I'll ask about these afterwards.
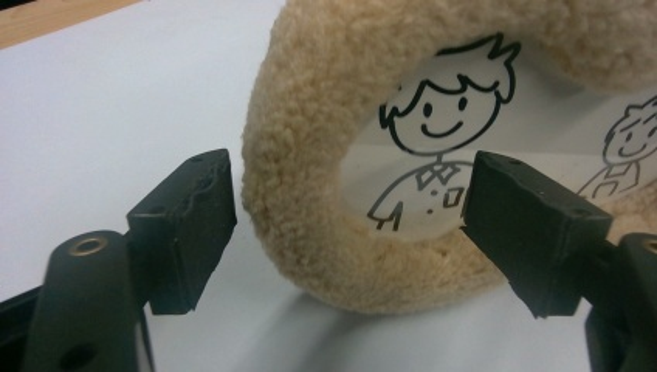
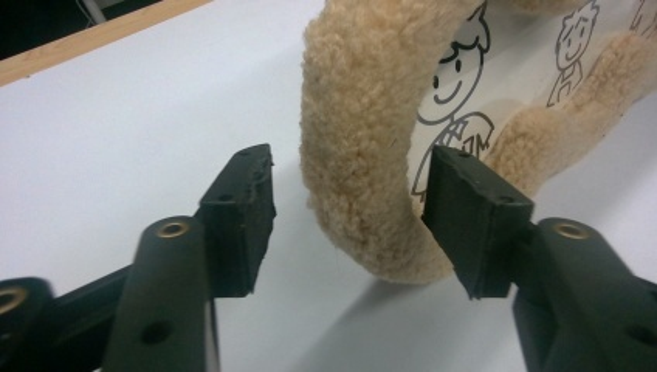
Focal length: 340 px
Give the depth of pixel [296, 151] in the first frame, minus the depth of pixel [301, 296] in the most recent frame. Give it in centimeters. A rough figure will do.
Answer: -7 centimeters
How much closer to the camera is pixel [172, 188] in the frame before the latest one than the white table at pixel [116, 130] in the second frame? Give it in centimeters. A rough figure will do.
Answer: 15 centimeters
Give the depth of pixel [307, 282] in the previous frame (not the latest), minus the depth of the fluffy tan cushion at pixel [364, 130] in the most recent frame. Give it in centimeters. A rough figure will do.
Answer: 3 centimeters
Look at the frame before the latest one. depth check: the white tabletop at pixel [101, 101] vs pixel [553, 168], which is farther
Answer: the white tabletop at pixel [101, 101]
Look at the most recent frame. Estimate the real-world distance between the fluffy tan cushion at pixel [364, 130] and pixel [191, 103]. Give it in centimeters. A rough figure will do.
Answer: 20 centimeters
